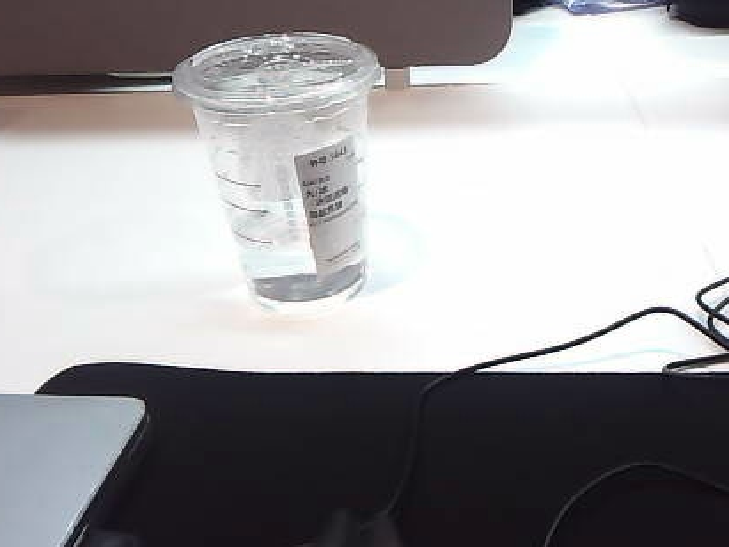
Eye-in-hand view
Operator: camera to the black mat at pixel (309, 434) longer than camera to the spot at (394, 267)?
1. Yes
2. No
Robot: 2
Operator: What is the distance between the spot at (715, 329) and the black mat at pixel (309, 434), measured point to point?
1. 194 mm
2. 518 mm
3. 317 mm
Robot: 1
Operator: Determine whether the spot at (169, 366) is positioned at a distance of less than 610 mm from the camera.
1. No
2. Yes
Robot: 2
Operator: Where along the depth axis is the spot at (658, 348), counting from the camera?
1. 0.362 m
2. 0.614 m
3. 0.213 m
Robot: 1
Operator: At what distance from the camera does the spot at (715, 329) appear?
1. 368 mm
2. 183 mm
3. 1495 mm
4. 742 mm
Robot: 1
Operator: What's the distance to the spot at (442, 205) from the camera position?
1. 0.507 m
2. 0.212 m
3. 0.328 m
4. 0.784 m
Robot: 1
